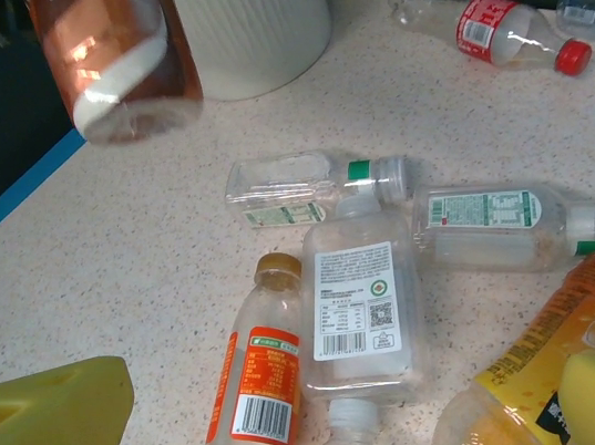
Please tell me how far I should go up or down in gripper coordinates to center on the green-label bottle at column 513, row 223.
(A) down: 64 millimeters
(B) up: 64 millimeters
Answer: (A)
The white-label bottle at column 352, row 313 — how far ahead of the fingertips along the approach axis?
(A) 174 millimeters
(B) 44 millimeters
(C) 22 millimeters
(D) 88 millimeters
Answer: (A)
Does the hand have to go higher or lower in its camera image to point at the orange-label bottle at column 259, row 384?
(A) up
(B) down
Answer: (B)
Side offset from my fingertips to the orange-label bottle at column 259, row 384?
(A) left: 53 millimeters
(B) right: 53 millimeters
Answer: (A)
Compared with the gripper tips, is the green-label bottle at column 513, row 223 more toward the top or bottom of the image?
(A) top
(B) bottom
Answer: (A)
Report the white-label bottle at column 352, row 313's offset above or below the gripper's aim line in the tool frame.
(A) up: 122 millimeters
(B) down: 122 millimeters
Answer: (B)
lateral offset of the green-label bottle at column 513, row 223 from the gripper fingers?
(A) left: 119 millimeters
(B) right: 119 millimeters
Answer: (B)
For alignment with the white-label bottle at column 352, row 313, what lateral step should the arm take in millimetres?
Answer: right: 9 millimeters
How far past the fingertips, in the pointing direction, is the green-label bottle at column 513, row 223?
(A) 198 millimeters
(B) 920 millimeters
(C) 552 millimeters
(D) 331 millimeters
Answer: (A)
